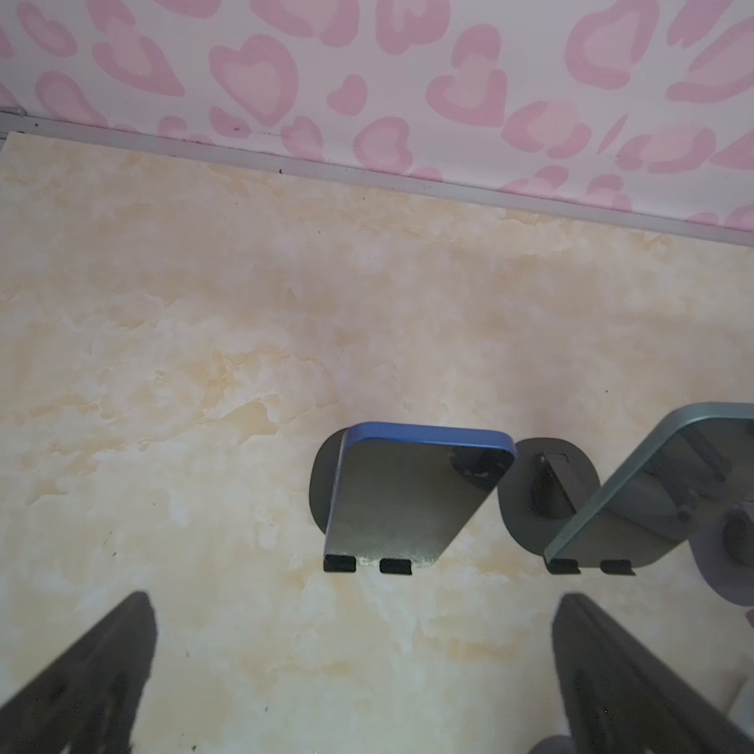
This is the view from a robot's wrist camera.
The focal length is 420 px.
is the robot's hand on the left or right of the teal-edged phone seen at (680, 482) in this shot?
left
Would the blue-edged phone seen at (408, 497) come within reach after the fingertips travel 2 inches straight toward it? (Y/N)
N
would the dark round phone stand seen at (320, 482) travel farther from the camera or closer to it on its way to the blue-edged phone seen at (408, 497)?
closer
